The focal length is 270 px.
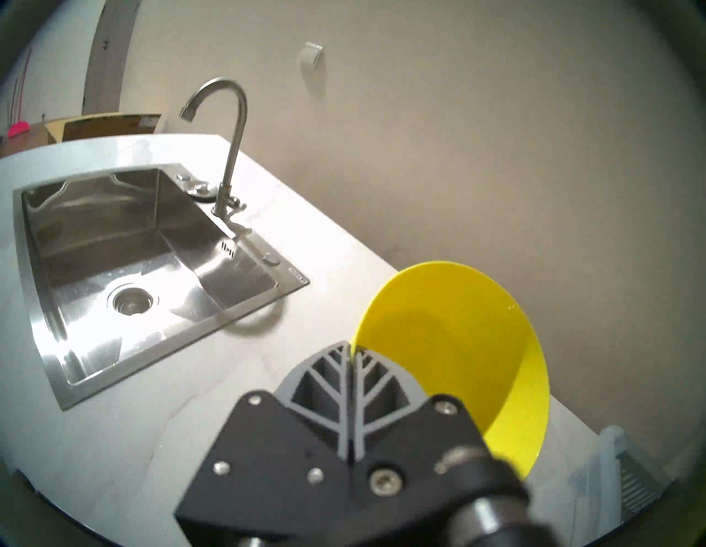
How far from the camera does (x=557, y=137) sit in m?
0.645

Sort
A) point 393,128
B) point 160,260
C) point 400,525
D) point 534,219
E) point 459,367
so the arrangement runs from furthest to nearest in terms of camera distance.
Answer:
point 393,128, point 534,219, point 160,260, point 459,367, point 400,525

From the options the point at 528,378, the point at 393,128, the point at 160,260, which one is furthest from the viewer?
the point at 393,128

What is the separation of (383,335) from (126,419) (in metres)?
0.311

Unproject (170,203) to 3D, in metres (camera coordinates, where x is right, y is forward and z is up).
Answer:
(-0.459, 0.636, 0.176)

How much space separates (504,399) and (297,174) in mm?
1126

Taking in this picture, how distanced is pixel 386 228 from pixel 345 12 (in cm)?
78.2

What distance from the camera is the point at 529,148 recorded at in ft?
2.275

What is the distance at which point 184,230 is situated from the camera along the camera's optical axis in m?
0.637

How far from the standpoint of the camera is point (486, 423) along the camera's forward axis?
16.8 centimetres

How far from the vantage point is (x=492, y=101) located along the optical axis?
697 millimetres

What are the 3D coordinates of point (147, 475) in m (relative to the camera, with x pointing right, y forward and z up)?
(-0.213, 0.221, -0.213)

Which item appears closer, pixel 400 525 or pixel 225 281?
pixel 400 525

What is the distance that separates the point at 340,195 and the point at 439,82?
516mm

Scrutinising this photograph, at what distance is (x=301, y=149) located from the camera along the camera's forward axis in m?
1.069

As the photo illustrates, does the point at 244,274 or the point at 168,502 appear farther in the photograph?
the point at 244,274

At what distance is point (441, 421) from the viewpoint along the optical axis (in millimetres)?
68

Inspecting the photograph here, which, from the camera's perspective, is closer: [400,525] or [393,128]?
[400,525]

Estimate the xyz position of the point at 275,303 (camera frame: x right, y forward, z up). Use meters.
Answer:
(-0.136, 0.480, -0.056)

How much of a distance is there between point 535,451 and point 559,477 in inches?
21.03

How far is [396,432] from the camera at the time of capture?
6.5 centimetres

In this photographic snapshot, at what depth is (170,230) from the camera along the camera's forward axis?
67.7 centimetres

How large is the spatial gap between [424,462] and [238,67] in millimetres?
1506
